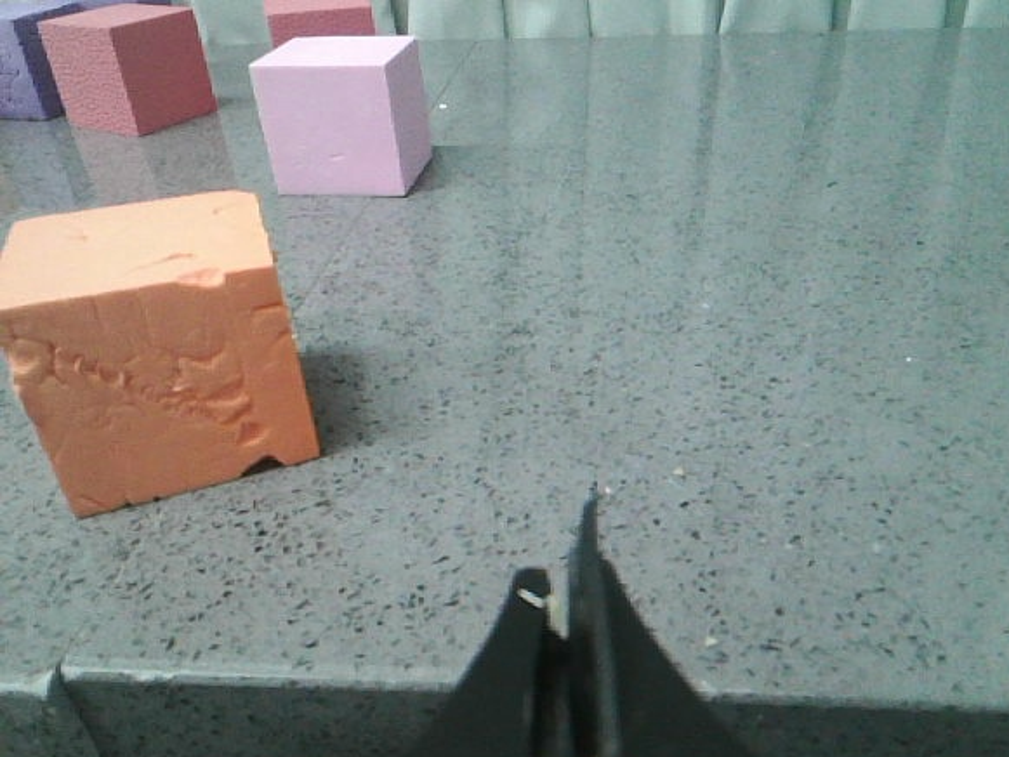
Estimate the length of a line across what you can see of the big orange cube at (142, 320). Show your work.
Real size ≈ 8.1 cm
Endpoints: (114, 206), (184, 489)
Size in pixels = sqrt((184 - 114)^2 + (489 - 206)^2) = 292 px
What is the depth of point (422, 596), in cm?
19.5
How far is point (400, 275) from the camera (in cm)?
33.8
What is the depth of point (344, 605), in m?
0.19
